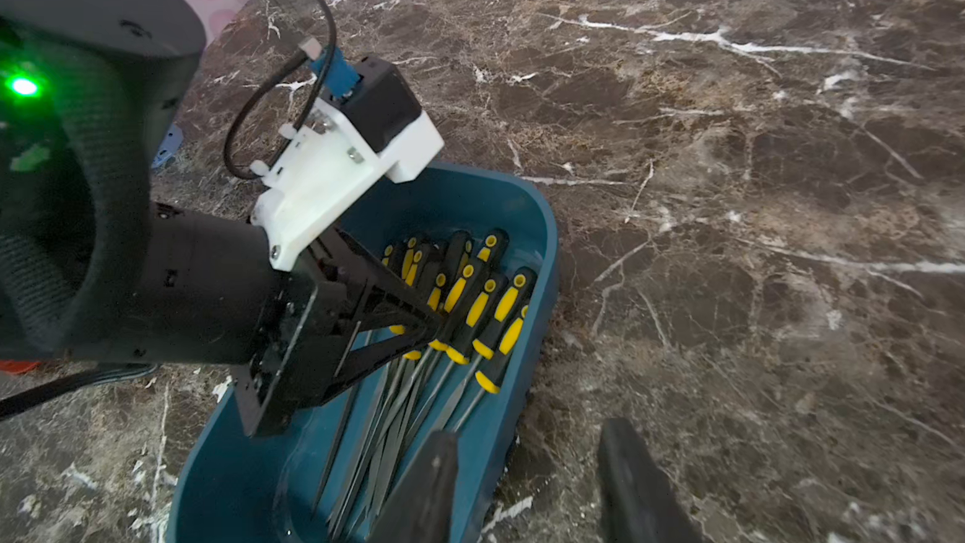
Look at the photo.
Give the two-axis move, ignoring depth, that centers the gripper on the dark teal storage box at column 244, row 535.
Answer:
Left 15.4 centimeters; down 16.7 centimeters.
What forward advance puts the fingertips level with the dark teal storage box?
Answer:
7.0 centimeters.
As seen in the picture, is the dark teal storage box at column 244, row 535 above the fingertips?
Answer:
No.
